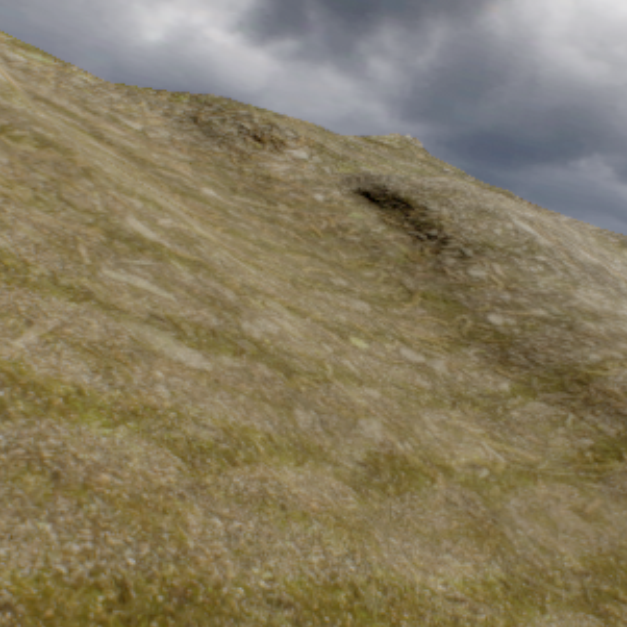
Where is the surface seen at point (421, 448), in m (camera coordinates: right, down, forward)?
(2.30, 2.75, 13.68)

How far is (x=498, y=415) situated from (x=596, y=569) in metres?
5.62

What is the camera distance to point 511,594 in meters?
10.4

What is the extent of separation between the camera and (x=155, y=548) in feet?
26.4

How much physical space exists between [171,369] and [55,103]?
2060cm

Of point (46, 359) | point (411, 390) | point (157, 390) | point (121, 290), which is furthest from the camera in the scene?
point (411, 390)

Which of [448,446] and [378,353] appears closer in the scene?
[448,446]

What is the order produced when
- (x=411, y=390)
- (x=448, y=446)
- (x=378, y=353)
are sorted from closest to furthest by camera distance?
(x=448, y=446), (x=411, y=390), (x=378, y=353)

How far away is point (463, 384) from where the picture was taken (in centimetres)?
1813

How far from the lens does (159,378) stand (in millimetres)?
11195

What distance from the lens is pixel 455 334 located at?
21.1m

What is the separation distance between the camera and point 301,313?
1765cm

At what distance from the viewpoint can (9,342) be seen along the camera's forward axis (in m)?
9.77

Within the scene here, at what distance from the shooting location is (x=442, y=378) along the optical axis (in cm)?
1811

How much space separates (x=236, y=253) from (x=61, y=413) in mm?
11579

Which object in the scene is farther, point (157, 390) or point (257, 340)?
point (257, 340)

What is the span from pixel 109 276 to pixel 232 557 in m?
6.54

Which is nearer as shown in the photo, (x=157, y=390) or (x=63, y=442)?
(x=63, y=442)

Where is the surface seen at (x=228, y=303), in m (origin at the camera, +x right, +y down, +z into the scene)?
(-1.77, -0.27, 15.20)

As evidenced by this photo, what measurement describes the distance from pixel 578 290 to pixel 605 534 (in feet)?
50.9

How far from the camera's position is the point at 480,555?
440 inches

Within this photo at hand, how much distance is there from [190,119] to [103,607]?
1365 inches

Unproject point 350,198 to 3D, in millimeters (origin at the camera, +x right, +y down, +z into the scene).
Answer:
(1999, -5652, 32340)
